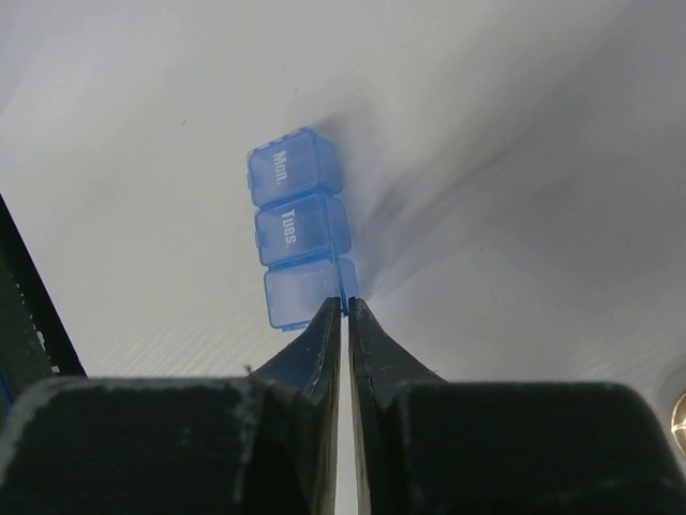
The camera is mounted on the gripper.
[INFO] the point at 243,350 compared to the point at 611,20, nearer: point at 611,20
[INFO] closer: the point at 293,271 or the point at 259,106: point at 293,271
[INFO] the containers at 295,231 camera depth (cm): 18.0
